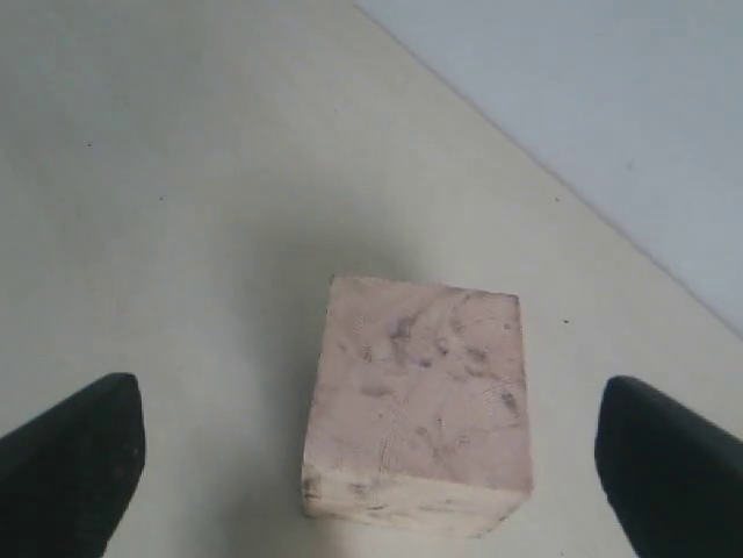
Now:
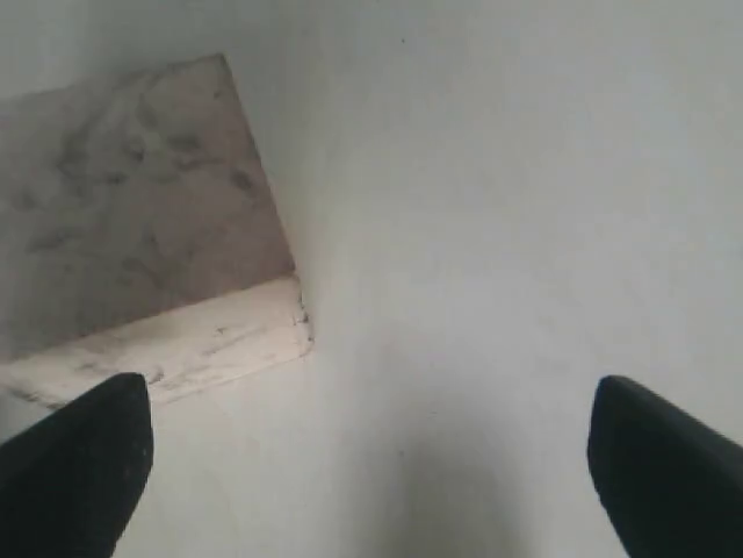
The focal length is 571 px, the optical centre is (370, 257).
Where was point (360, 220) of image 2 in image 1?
[160, 350]
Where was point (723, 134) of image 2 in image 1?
[413, 206]
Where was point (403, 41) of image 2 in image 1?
[166, 203]
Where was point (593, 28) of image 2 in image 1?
[308, 157]
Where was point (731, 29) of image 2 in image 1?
[404, 132]
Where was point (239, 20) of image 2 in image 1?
[24, 224]
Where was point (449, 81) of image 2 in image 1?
[210, 224]
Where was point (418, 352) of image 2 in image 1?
[229, 436]
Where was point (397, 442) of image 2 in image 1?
[226, 511]
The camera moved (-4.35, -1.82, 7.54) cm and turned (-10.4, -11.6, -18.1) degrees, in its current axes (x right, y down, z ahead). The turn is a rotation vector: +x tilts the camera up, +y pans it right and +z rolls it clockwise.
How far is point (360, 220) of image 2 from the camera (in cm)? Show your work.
In image 1: (160, 350)
Lens distortion: small
Without the rotation = (160, 350) rotated by (10.4, 11.6, 18.1) degrees = (281, 197)
Parallax in x = 281 - 360 = -79 px
Pixels from centre = 281 - 370 = -89 px
Depth = (focal length * move right - pixels from centre * move ahead) / parallax = (571 * (-4.35) - (-89) * 7.54) / (-79) = (-2483.85 - (-671.06)) / (-79) = -1812.79 / (-79) = 22.9 cm
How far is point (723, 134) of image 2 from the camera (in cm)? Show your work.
In image 1: (413, 206)
Lens distortion: small
Without the rotation = (413, 206) rotated by (10.4, 11.6, 18.1) degrees = (566, 132)
Parallax in x = 566 - 723 = -157 px
Pixels from centre = 566 - 370 = 196 px
Depth = (focal length * move right - pixels from centre * move ahead) / parallax = (571 * (-4.35) - 196 * 7.54) / (-157) = (-2483.85 - 1477.84) / (-157) = -3961.69 / (-157) = 25.2 cm
